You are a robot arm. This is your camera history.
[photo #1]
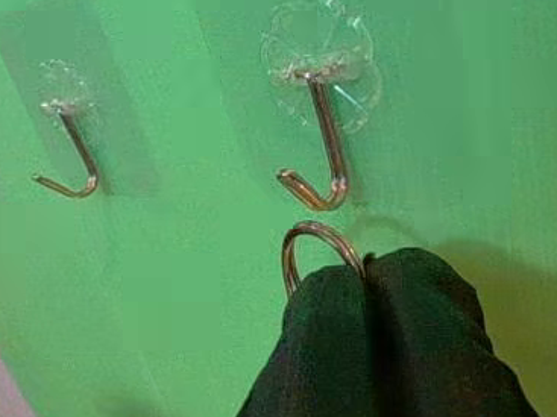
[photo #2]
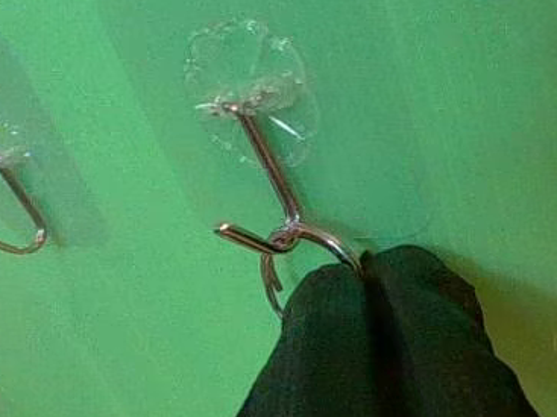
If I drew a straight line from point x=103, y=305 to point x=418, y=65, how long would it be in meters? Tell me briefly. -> My estimate is 0.125 m.
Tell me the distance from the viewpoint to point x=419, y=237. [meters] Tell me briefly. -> It's about 0.095 m away.
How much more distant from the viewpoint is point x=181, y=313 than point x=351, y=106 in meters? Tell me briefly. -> That's about 0.061 m.
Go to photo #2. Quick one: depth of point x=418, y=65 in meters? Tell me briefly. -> Approximately 0.081 m.
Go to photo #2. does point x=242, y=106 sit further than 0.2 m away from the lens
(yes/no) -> No
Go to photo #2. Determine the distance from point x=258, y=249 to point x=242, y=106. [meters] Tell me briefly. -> Close to 0.025 m.
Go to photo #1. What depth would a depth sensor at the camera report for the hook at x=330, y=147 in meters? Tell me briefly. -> 0.111 m, roughly.
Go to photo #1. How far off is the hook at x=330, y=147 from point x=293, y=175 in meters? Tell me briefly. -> Roughly 0.012 m.
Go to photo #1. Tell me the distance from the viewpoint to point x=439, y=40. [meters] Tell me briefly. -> Looks like 0.092 m.
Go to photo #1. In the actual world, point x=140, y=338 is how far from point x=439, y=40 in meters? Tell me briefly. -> They're about 0.159 m apart.
